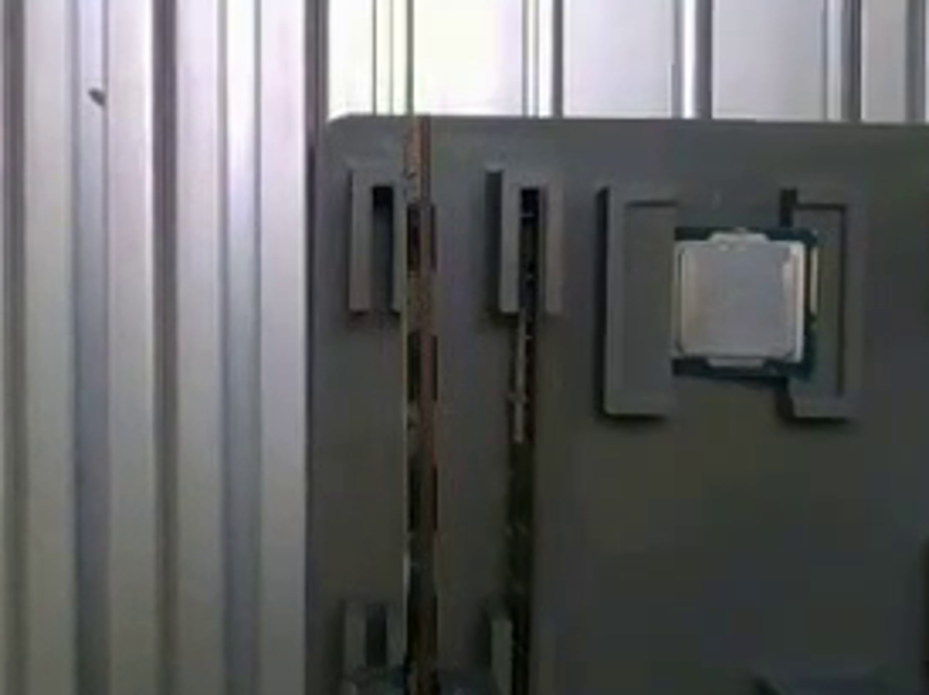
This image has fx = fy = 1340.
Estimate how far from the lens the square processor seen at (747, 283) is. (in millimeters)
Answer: around 333 millimeters
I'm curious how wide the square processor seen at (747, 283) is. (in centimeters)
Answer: around 3.5 centimeters
